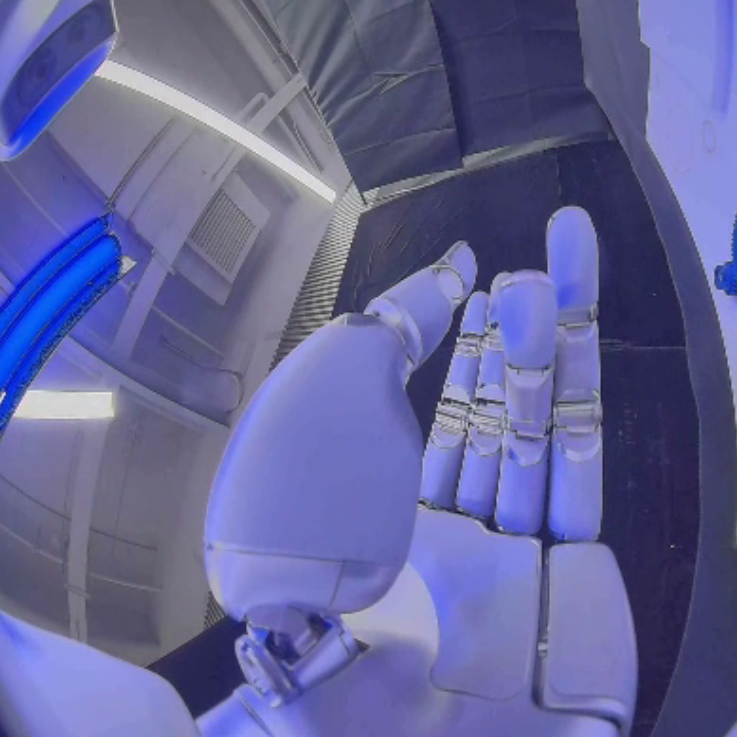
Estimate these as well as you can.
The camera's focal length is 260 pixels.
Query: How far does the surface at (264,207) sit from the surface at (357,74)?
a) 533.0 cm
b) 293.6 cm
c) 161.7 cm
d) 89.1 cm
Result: c
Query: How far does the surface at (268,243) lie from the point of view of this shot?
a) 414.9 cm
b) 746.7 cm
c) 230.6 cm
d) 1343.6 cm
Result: c
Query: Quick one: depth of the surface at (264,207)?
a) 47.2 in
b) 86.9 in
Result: b
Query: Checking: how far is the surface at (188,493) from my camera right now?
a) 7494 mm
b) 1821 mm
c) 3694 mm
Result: b
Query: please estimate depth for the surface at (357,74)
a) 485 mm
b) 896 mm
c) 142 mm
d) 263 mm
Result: b
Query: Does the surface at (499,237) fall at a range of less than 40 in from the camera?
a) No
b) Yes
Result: b
